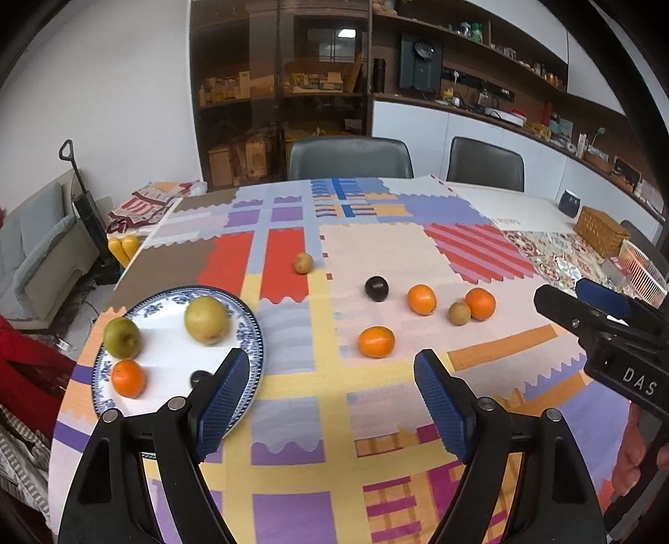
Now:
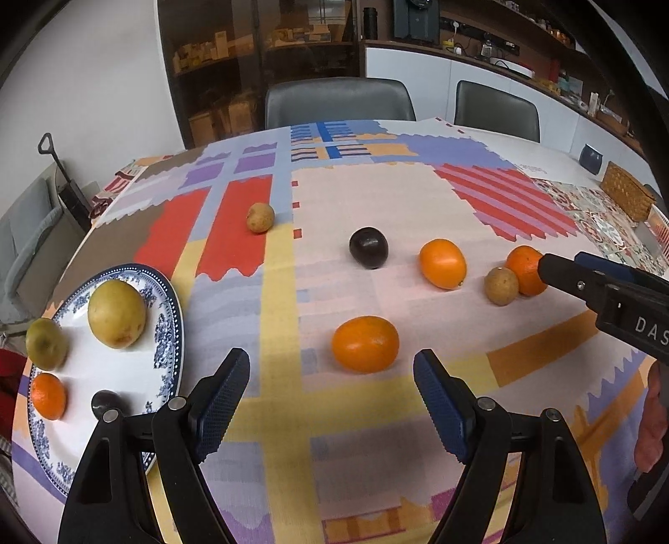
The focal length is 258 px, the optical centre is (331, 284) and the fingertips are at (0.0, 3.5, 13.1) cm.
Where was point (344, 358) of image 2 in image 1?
[366, 347]
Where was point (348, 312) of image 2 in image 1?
[366, 325]
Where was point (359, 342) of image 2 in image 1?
[373, 340]
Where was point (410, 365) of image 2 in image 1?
[407, 358]
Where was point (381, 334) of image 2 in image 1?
[386, 335]
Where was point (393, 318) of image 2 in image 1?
[392, 329]
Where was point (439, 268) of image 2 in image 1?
[420, 302]
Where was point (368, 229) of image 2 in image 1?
[376, 277]
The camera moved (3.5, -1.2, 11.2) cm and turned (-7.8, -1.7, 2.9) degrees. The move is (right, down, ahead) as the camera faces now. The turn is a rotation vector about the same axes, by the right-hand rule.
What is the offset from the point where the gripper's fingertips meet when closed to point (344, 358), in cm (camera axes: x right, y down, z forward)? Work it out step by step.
Same point in image 1: (366, 347)
Lens distortion: small
With the camera's turn undone = (366, 347) rotated by (7.8, 1.7, -2.9) degrees = (375, 309)
Parallax in y = 309 − 358 = -49 px
Pixels from centre = 309 − 284 = 25 px
Depth = (focal length × move down − pixels from centre × move ahead) / parallax = (258 × (-1.2) − 25 × 11.2) / (-49) = (-309.6 − 280) / (-49) = -589.6 / (-49) = 12.0 cm
Right of the camera = (x − centre x) × depth / focal length = (344 − 331) × 12.0 / 258 = 0.6 cm
Down from the camera = (y − centre y) × depth / focal length = (358 − 284) × 12.0 / 258 = 3.4 cm
From the fingertips = (right, down, depth) − fingertips = (0.6, 3.4, 12.0) − (0.0, 3.5, 13.1) = (0.6, -0.1, -1.1) cm
If I closed now, would that point be between the fingertips? yes
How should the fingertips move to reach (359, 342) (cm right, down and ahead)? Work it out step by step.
Same point in image 1: (373, 340)
Lens distortion: small
With the camera's turn undone = (373, 340) rotated by (7.8, 1.7, -2.9) degrees = (382, 302)
Parallax in y = 302 − 342 = -40 px
Pixels from centre = 302 − 284 = 18 px
Depth = (focal length × move down − pixels from centre × move ahead) / parallax = (258 × (-1.2) − 18 × 11.2) / (-40) = (-309.6 − 201.6) / (-40) = -511.2 / (-40) = 12.8 cm
Right of the camera = (x − centre x) × depth / focal length = (359 − 331) × 12.8 / 258 = 1.4 cm
Down from the camera = (y − centre y) × depth / focal length = (342 − 284) × 12.8 / 258 = 2.9 cm
From the fingertips = (right, down, depth) − fingertips = (1.4, 2.9, 12.8) − (0.0, 3.5, 13.1) = (1.4, -0.6, -0.3) cm
If I closed now, would that point be between the fingertips? yes
